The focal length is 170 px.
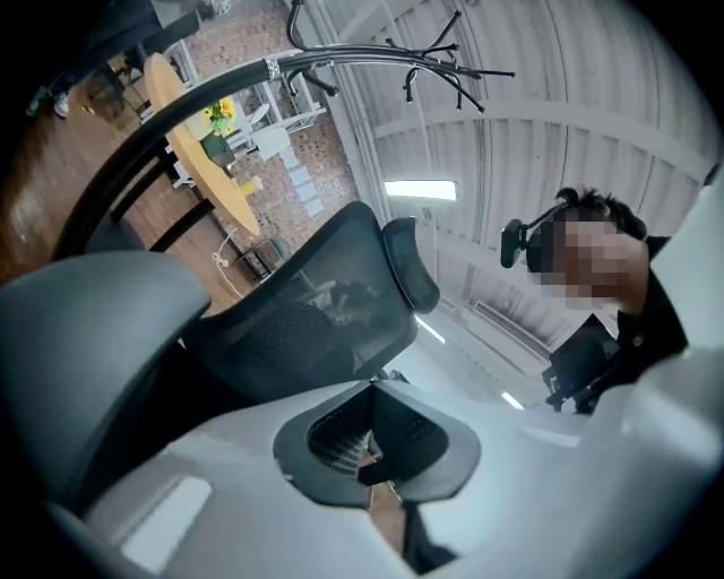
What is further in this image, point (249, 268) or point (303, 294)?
point (249, 268)

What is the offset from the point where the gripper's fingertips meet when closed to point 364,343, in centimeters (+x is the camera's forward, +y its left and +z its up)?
(37.1, 1.0, -9.7)

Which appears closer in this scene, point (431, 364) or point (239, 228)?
point (239, 228)

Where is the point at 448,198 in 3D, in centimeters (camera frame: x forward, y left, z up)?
(143.3, -80.1, 89.9)

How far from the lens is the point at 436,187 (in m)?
1.473

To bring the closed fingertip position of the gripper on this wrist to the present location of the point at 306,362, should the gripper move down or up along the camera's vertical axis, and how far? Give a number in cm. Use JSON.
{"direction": "down", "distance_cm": 11.9}

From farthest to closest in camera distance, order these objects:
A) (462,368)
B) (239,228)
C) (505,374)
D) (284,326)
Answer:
1. (462,368)
2. (505,374)
3. (239,228)
4. (284,326)

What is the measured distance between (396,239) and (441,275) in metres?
2.772

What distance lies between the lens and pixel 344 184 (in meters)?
2.502

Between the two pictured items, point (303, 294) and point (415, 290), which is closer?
point (303, 294)

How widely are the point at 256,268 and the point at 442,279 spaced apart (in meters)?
3.096

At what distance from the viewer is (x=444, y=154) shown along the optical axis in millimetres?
1601

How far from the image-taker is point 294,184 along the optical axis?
7.012 ft

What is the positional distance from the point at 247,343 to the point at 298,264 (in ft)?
0.636

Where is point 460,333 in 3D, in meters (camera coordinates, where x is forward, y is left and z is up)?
(2.960, -1.819, -0.797)

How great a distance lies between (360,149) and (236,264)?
245.7cm

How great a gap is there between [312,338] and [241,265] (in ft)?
7.921

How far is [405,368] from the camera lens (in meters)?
3.833

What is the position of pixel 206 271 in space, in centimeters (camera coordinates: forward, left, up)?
(120.6, 143.4, 17.5)

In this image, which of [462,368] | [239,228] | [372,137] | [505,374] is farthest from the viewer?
[462,368]

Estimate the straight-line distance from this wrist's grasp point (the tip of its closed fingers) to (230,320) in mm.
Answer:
303

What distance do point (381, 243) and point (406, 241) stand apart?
0.083m

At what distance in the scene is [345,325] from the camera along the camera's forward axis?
43.7 centimetres

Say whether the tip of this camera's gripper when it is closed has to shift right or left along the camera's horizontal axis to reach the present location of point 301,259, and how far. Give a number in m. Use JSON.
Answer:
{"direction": "left", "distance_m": 0.142}

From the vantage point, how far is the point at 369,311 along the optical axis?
47.8 cm

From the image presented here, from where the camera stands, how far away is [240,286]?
1.782 meters

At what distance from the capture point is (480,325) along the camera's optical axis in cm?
232.2
